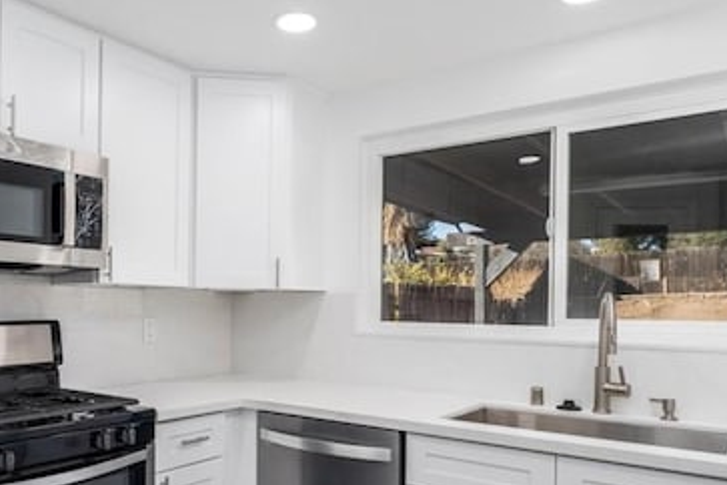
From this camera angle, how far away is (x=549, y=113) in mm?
2791

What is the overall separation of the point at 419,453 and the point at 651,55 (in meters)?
1.62

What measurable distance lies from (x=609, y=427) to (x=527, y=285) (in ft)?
2.21

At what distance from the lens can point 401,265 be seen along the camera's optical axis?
3.11 meters

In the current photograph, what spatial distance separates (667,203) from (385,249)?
1.16 m

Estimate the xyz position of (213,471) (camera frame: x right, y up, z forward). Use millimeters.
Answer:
(-570, -870, 2339)

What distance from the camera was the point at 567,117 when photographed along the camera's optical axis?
276cm

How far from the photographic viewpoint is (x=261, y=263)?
2.82 metres

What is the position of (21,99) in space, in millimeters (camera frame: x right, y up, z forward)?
(-1134, 476, 2073)

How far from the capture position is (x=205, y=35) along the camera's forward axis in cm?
248

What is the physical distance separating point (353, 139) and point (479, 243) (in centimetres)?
79

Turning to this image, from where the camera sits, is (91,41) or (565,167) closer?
(91,41)

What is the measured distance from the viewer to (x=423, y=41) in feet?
8.65

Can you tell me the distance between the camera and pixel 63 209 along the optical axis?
6.91 ft

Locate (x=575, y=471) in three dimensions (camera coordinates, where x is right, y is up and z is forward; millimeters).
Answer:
(595, -656, 1890)

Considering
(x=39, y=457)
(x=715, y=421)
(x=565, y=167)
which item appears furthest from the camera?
(x=565, y=167)

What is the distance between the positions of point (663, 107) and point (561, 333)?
2.92 feet

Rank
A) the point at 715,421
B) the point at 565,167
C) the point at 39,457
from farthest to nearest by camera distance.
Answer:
the point at 565,167, the point at 715,421, the point at 39,457

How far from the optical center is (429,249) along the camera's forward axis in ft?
10.0

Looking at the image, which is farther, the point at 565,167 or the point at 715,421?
the point at 565,167

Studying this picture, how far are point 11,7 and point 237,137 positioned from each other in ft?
3.35

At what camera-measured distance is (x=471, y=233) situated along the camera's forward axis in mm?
2963
